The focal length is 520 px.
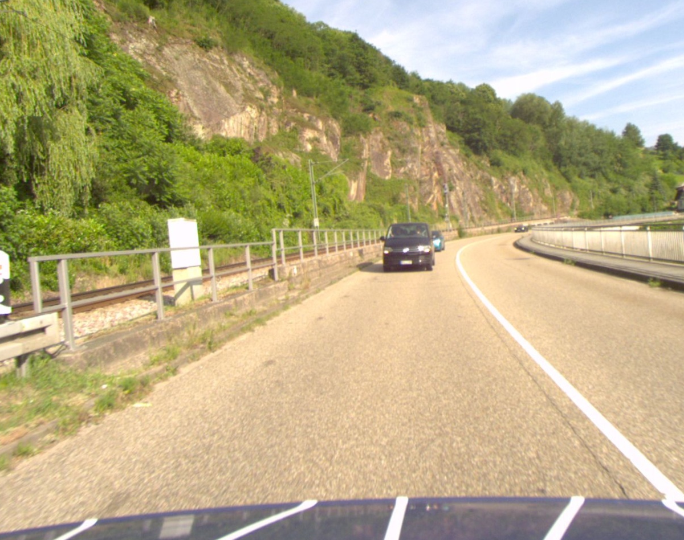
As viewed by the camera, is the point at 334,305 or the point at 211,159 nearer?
the point at 334,305

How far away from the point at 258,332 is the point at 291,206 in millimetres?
38704

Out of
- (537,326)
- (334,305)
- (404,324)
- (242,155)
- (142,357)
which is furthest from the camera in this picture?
(242,155)

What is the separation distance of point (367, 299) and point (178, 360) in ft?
22.3

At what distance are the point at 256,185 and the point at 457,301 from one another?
3416cm

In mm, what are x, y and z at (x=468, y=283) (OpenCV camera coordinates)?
(3867, 396, 15138)

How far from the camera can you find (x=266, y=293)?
483 inches

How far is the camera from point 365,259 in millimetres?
27771

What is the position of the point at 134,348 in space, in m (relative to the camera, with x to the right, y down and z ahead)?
(-2.55, 0.97, 6.99)

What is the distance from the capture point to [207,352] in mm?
7282

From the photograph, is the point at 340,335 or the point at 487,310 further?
the point at 487,310

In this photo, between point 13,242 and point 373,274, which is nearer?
point 13,242

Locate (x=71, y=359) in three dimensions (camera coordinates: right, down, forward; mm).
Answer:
(-3032, 1006, 6449)

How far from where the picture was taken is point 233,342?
821 centimetres

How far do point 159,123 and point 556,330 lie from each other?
37.5 metres

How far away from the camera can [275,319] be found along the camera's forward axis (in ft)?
33.6

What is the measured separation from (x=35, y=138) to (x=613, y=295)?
19.7m

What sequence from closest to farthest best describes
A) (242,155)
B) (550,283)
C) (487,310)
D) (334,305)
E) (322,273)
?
1. (487,310)
2. (334,305)
3. (550,283)
4. (322,273)
5. (242,155)

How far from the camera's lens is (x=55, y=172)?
19.6 m

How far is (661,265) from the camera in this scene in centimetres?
1445

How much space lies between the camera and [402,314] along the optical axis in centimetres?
1057

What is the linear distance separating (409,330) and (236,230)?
22579 mm

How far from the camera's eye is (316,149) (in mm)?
72963
